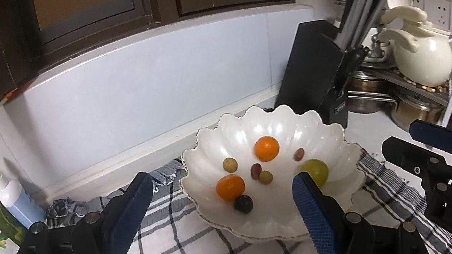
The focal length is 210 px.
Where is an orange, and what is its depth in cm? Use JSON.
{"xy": [266, 147], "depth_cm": 36.6}
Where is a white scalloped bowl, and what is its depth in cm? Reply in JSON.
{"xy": [274, 218], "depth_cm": 28.4}
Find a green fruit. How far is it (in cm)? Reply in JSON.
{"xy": [316, 167], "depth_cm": 29.9}
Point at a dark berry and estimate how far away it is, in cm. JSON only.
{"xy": [243, 204], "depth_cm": 29.5}
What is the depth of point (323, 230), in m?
0.070
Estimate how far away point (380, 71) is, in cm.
38.2
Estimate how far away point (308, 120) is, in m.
0.393
